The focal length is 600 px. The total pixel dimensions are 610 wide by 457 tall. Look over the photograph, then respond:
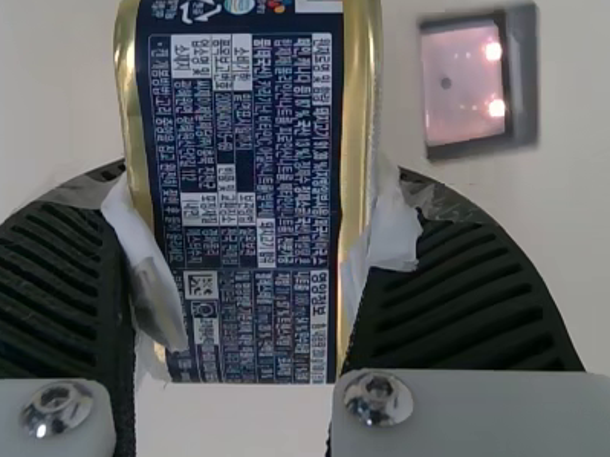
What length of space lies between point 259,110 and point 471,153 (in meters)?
0.18

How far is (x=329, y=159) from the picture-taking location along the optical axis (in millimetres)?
100

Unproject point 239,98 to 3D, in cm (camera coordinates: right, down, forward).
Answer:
(-1.1, -2.1, 9.5)

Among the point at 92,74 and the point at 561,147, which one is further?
the point at 561,147

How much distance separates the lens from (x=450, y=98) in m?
0.24

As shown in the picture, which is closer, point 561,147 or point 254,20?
point 254,20

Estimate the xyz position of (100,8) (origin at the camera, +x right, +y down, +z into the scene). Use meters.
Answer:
(-0.074, -0.080, 0.211)

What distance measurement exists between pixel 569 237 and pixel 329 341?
7.87 inches

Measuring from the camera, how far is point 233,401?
276 millimetres

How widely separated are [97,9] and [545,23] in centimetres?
17.7

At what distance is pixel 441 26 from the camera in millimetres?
234

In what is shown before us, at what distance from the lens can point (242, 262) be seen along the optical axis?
0.355ft

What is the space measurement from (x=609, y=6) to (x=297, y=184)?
20.9 cm

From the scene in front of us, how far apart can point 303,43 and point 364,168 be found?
0.02 m

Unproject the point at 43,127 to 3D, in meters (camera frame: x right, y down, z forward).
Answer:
(-0.098, -0.038, 0.222)

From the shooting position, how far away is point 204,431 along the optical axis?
0.917ft

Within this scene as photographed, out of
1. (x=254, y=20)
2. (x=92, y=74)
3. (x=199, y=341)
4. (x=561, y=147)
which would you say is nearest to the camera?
(x=254, y=20)

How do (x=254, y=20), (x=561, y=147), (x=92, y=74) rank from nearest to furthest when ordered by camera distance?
(x=254, y=20) → (x=92, y=74) → (x=561, y=147)

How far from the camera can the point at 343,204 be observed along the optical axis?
0.10m

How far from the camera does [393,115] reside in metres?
0.24

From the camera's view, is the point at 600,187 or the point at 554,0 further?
the point at 600,187

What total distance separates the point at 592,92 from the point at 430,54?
0.251 feet

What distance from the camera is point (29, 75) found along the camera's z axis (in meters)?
0.21
